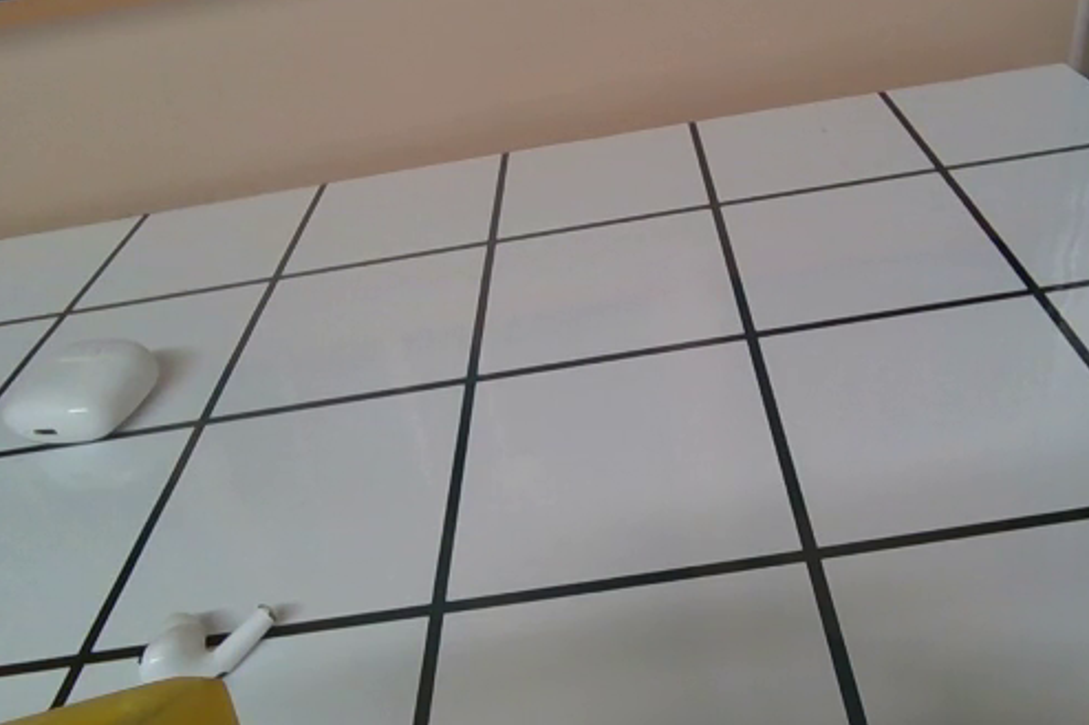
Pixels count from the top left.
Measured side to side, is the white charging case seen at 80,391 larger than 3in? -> nope
